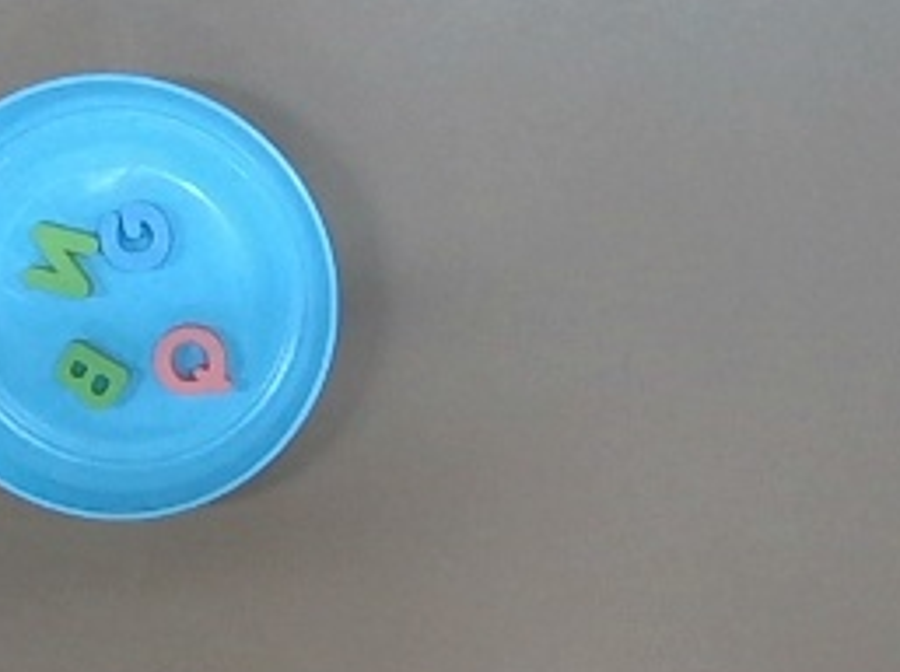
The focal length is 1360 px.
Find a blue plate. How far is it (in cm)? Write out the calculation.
Position in the image: (110, 264)
Edges: (113, 75), (113, 516)
Size in the image = 516 - 75 = 441 px
Actual size ≈ 19.7 cm
Distance from the camera = focal length * actual size / size in the image = 1360 * 19.7 / 441 = 60.8 cm
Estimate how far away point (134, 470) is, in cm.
62.1
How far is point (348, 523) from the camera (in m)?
0.638
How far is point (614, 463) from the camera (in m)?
0.629
